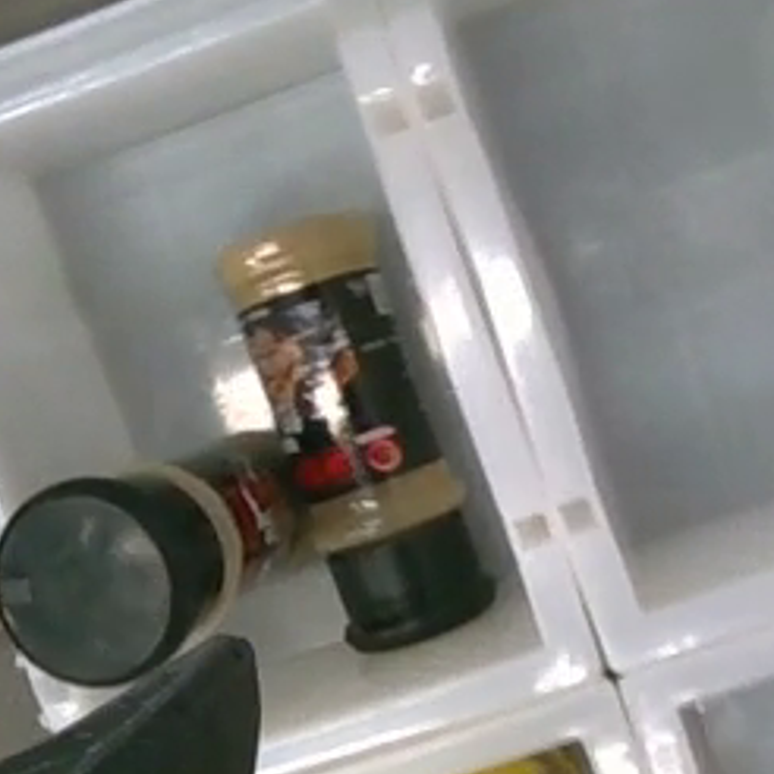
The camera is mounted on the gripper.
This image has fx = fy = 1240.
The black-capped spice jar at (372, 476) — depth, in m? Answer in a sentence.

Looking through the camera, the black-capped spice jar at (372, 476) is about 0.295 m away.

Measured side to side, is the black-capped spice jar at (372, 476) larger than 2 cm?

Yes.

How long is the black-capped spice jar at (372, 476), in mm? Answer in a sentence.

The estimated length of the black-capped spice jar at (372, 476) is 103 mm.

